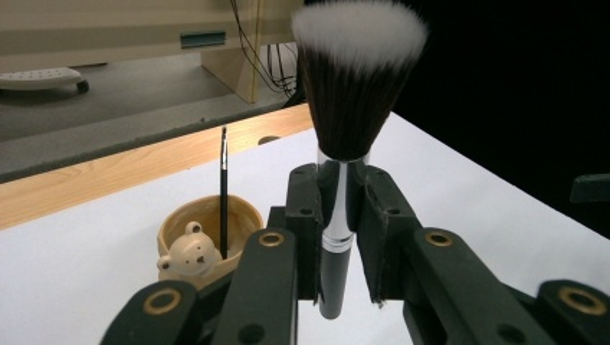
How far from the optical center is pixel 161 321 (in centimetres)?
5.2

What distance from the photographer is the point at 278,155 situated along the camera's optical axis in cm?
44.4

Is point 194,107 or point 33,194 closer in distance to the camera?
point 33,194

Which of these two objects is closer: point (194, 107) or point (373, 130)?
point (373, 130)

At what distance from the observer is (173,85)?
1804mm

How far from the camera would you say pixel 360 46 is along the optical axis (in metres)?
0.067

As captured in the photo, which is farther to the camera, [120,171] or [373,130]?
[120,171]

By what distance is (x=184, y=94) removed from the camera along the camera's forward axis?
1749 mm

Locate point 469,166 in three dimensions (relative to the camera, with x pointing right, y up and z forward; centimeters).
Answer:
(26.5, 1.1, 50.4)

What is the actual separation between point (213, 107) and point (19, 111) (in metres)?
0.848

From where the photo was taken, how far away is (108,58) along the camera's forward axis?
120.6 cm

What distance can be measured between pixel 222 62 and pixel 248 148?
1.559 m

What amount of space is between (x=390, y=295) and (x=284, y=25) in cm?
174.2

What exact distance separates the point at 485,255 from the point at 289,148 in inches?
11.24

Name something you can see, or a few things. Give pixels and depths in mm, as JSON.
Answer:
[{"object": "large makeup brush", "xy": [357, 92], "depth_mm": 72}, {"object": "thin black brush", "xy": [223, 184], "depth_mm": 258}]

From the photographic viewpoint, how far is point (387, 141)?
52.0 cm

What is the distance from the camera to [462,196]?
43.9 cm

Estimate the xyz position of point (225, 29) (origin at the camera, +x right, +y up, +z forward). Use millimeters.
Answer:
(-373, 664, 1439)
